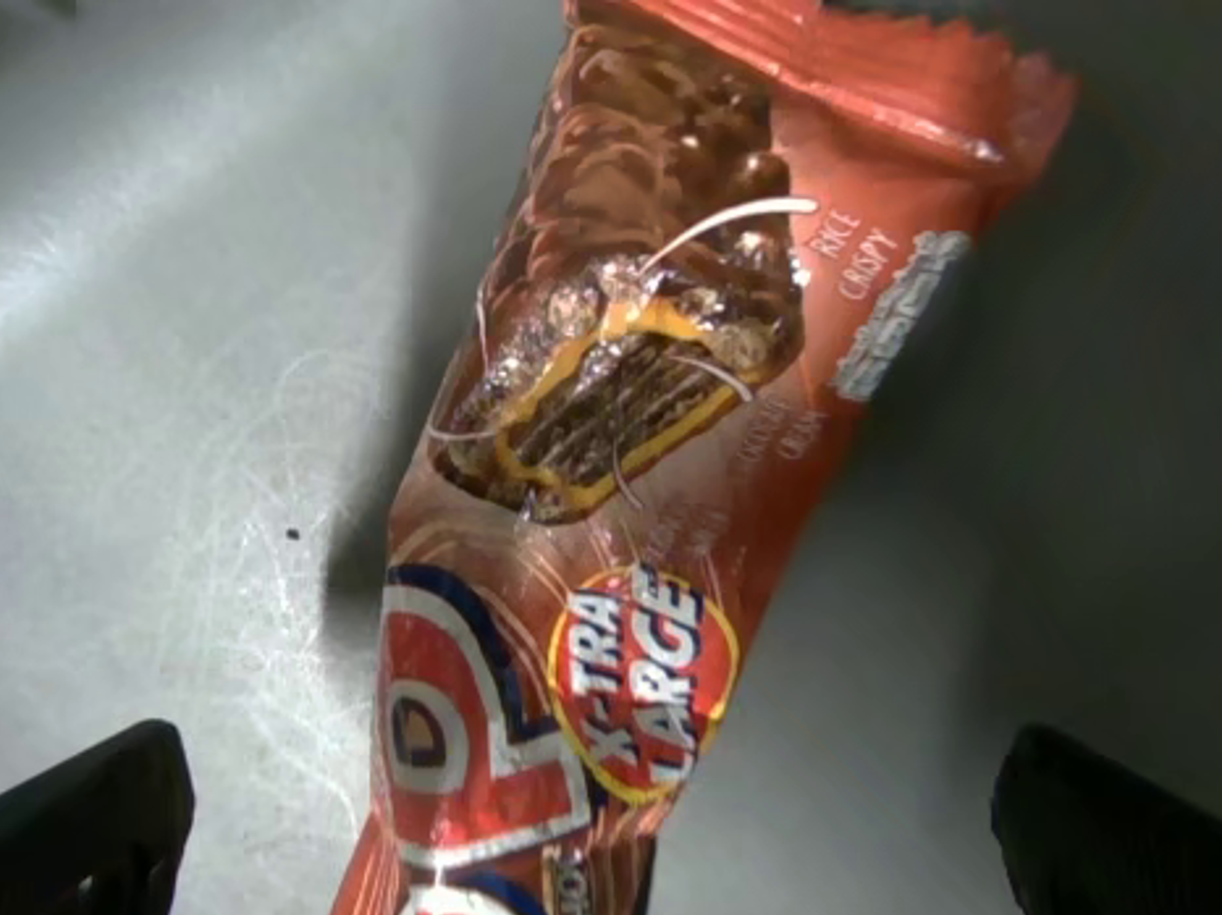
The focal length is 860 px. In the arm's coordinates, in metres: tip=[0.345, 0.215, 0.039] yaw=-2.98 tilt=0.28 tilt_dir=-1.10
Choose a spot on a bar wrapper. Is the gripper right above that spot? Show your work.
Bar wrapper: at (607, 525)
Where the gripper would land: (576, 774)
Error right in the image: about 0.003 m
Error up in the image: about 0.030 m
Image right, in the arm's axes = (cos(yaw), sin(yaw)) = (cos(-2.98), sin(-2.98)) = (-0.987, -0.161)
Image up, in the arm's axes = (-sin(yaw), cos(yaw)) = (0.161, -0.987)
Move = error right * image right + error up * image up = 0.003 * (-0.987, -0.161) + 0.030 * (0.161, -0.987) = (0.002, -0.030) m
Goal = tip + move = (0.345, 0.215) + (0.002, -0.030) = (0.347, 0.185) m
Length of the move = sqrt(0.002^2 + (-0.030)^2) = 0.030 m
Lined up (within 0.02 m)? 0.030 >= 0.02, so no
